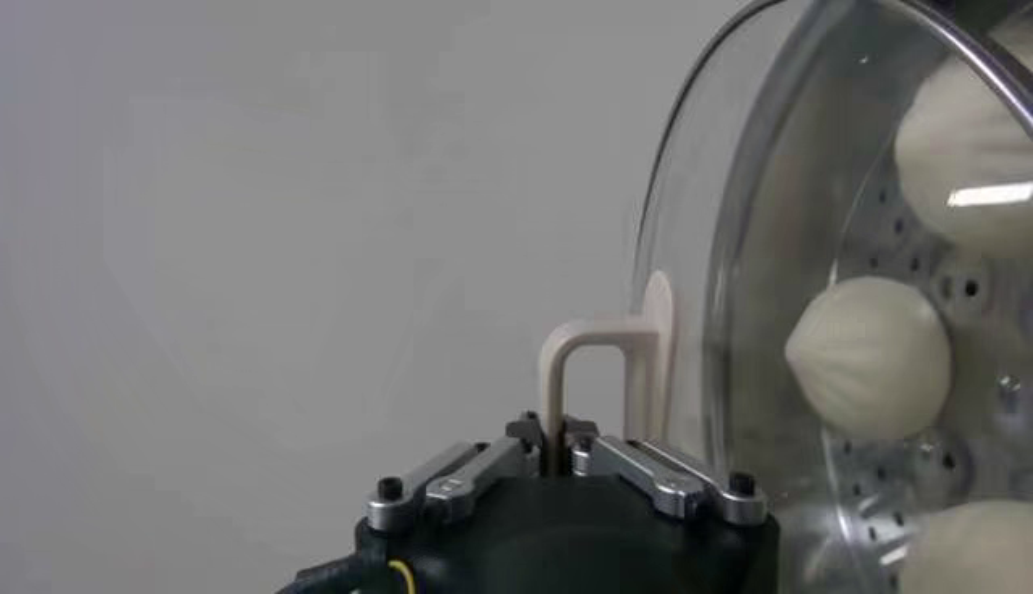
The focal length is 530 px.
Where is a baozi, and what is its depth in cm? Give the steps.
Location: (872, 354)
Endpoints: (833, 283), (912, 433)
Size in the image = √((912 - 833)² + (433 - 283)²) = 170 px
Real size ≈ 7.4 cm
Distance = focal length × real size / size in the image = 530 × 7.4 / 170 = 23.1 cm
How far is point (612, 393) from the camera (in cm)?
54.3
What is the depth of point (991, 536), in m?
0.169
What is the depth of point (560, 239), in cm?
53.6
